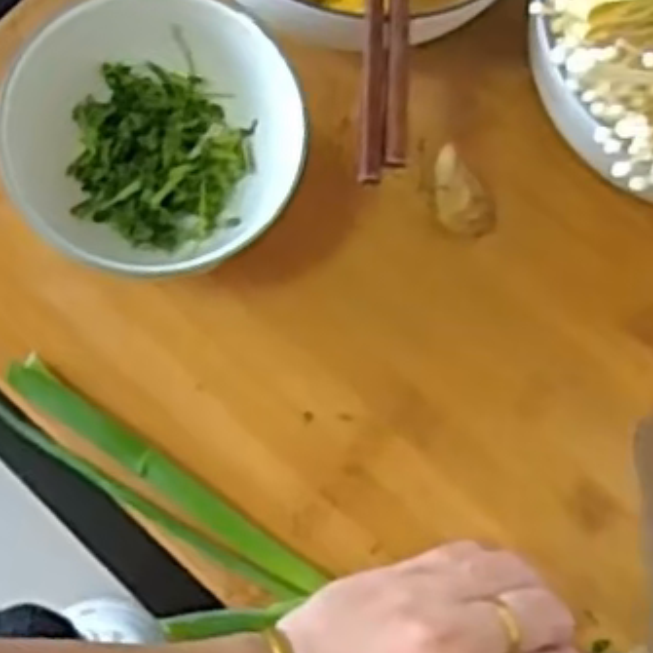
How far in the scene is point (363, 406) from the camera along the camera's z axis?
1.532ft

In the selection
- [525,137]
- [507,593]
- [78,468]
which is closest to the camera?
[507,593]

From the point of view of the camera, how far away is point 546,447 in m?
0.471

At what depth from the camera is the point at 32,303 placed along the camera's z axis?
0.462 meters

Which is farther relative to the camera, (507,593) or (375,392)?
(375,392)

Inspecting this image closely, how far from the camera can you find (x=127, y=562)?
1.495 ft

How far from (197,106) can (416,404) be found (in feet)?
0.485

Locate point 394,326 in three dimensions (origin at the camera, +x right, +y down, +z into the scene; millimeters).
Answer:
(27, 0, 475)

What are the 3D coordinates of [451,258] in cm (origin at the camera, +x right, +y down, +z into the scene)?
(5.1, -2.8, 48.3)

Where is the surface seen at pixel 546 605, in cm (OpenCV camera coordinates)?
(7.2, 9.2, 40.9)

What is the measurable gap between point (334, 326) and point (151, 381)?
7.7cm

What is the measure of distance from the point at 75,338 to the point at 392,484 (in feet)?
0.454

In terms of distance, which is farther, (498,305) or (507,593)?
(498,305)

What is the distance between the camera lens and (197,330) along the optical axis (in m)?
0.468

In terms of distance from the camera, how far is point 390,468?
1.528 ft

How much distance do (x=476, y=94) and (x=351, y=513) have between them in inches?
7.20

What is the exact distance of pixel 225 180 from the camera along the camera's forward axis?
1.488 feet

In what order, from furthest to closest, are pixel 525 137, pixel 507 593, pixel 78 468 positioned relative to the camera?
pixel 525 137
pixel 78 468
pixel 507 593

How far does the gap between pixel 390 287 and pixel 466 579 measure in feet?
0.406

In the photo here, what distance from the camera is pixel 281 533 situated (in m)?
0.451

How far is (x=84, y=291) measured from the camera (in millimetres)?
466

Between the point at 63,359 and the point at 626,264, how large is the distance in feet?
0.766

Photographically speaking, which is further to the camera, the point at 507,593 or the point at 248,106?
the point at 248,106
